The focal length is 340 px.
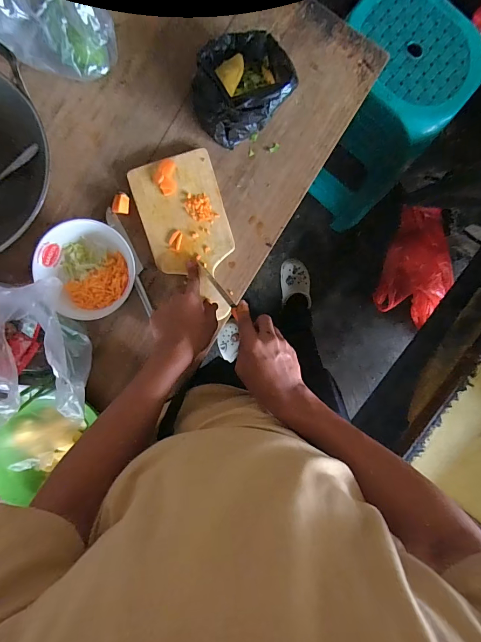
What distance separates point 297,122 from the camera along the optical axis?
0.60 m

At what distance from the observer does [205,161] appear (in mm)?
587

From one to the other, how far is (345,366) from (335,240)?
0.50 metres

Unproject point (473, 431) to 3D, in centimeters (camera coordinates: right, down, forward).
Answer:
(44.8, 21.2, 66.3)

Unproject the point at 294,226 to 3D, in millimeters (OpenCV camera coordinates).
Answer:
(206, -360, 1311)

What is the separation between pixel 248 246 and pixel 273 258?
740mm

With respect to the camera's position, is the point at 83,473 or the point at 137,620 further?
the point at 83,473

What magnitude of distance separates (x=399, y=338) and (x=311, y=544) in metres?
1.32

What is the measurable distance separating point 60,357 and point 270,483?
0.34 meters

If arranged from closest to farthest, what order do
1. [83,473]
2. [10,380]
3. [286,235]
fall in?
[83,473]
[10,380]
[286,235]

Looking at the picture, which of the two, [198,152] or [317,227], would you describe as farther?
[317,227]

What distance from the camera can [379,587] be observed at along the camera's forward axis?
18.9 cm

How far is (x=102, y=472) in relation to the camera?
15.37 inches

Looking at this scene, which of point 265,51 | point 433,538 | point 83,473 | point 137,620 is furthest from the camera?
point 265,51

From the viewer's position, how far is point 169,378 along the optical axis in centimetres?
46.7

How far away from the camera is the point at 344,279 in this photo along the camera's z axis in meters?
1.38

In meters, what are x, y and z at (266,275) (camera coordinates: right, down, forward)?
(0.103, -0.180, 1.358)

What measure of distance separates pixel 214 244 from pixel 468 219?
1.16 m

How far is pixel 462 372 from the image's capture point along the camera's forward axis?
0.66 metres

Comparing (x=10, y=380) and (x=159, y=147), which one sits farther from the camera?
(x=159, y=147)

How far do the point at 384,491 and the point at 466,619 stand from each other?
0.625 feet

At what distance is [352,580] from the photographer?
0.19 m

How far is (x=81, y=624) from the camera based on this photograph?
16.5cm
